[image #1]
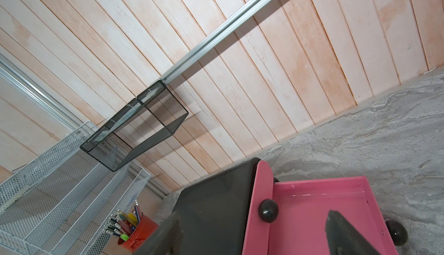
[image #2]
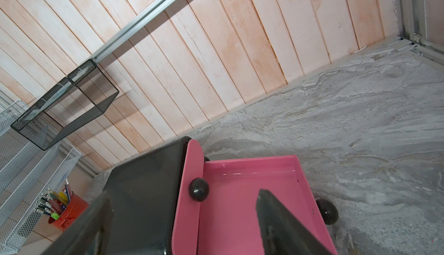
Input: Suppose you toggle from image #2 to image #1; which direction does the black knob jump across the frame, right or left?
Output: right
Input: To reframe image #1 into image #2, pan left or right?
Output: right
